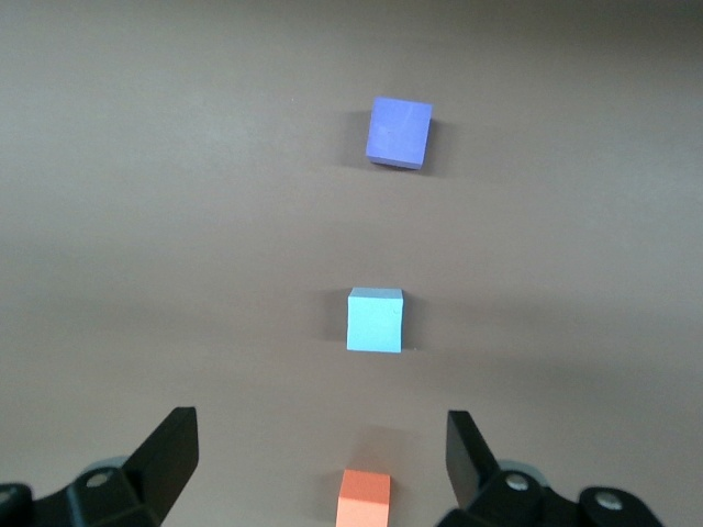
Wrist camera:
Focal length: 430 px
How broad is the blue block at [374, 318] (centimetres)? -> 6.1 cm or so.
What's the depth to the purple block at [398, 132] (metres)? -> Looks like 0.437 m.
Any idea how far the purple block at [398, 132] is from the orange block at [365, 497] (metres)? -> ~0.423 m
